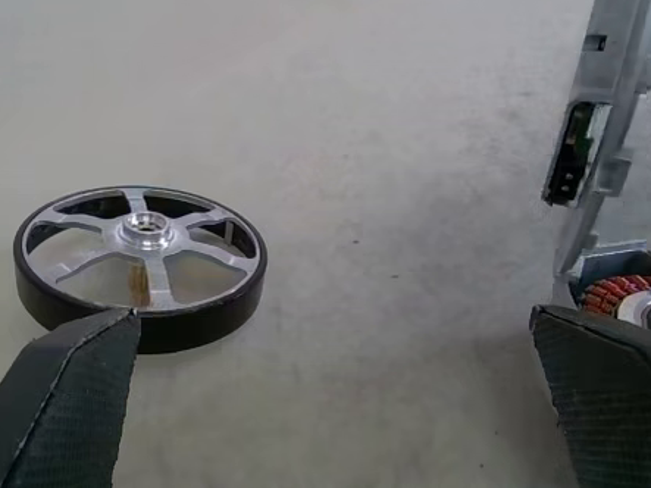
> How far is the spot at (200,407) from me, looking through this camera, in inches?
about 6.5 inches
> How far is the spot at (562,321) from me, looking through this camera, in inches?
about 3.8 inches
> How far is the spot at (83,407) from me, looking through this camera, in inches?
about 2.8 inches
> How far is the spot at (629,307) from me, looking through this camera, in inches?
about 6.1 inches
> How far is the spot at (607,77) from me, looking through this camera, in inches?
about 5.5 inches
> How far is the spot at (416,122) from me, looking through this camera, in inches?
about 11.3 inches
